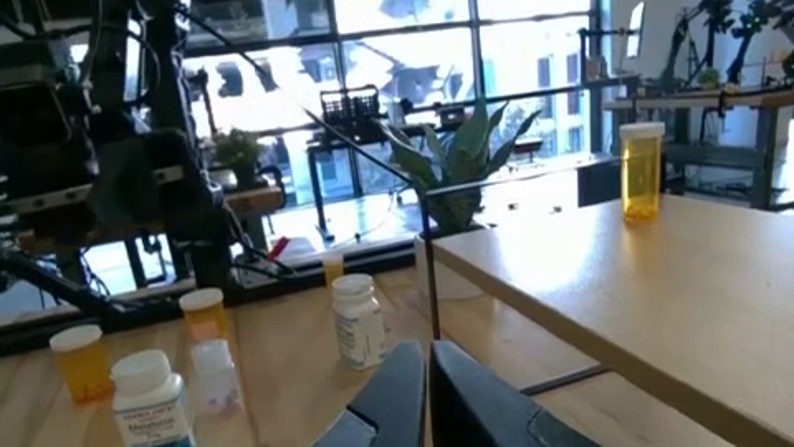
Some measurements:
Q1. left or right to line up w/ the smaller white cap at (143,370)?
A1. left

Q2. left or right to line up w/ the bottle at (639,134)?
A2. right

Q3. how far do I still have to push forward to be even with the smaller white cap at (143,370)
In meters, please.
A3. approximately 0.253m

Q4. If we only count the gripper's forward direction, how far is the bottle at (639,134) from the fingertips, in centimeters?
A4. approximately 25.7cm

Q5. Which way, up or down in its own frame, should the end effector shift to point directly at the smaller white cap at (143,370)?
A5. down

